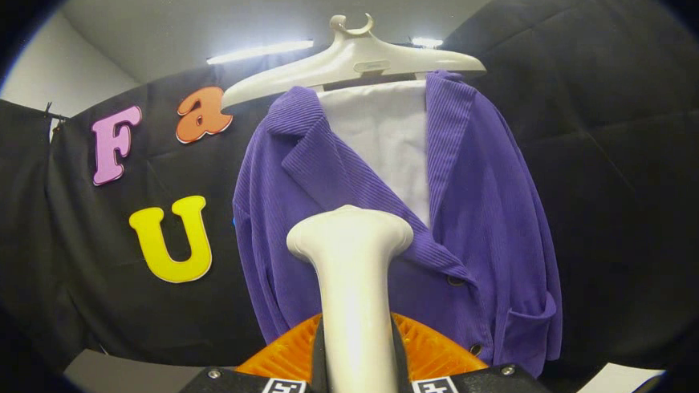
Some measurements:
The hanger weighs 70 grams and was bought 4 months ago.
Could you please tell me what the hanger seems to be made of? The hanger seems to be made of plastic.
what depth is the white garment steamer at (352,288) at 0.130 m
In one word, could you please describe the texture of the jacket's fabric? Ribbed
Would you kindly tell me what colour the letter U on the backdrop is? The letter U is yellow.
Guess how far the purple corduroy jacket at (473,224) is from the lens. 0.270 m
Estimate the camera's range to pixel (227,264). 0.769 m
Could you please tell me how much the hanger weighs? The hanger weighs 70 grams.
